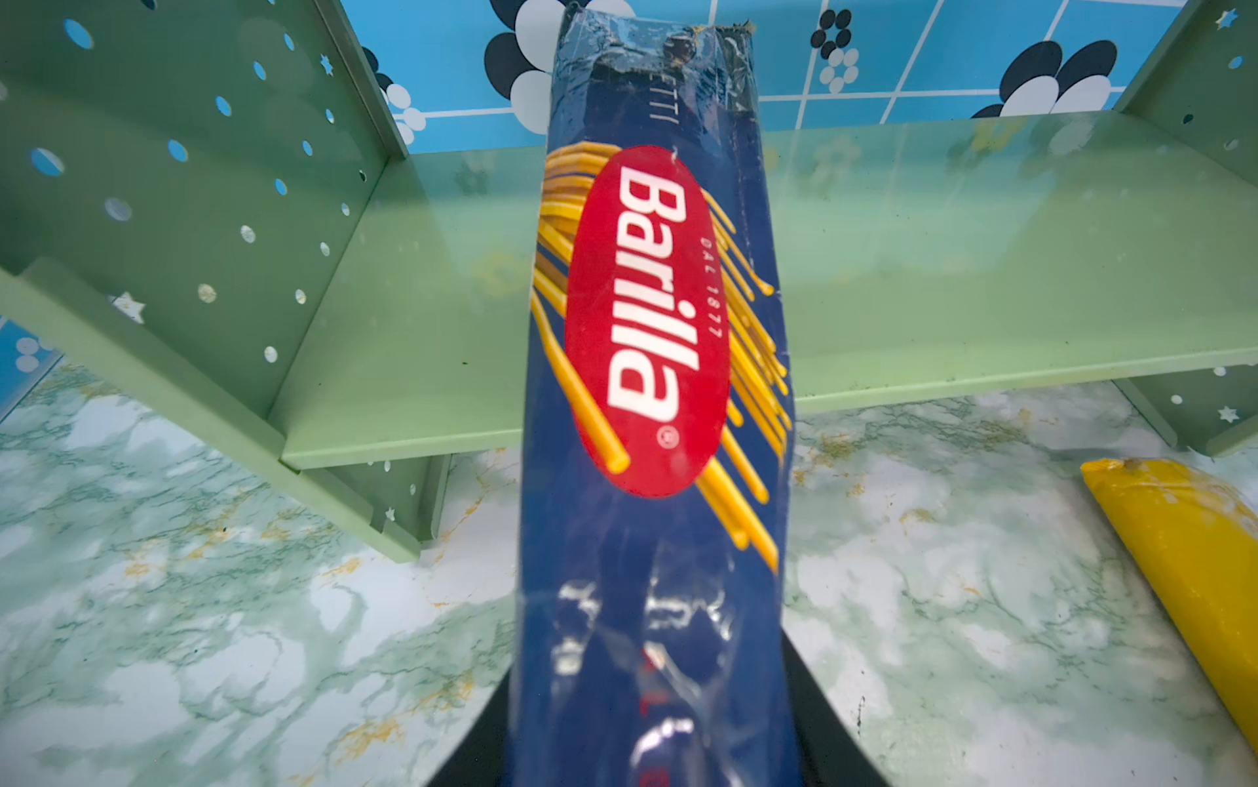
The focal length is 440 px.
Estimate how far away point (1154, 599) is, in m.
0.240
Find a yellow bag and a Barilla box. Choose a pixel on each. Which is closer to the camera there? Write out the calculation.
Yellow bag: pixel (1181, 501), depth ≈ 24.1 cm
Barilla box: pixel (639, 192), depth ≈ 10.4 cm
Depths: 10.4 < 24.1
Closer to the camera: Barilla box
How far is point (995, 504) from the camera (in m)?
0.272
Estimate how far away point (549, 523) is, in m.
0.065
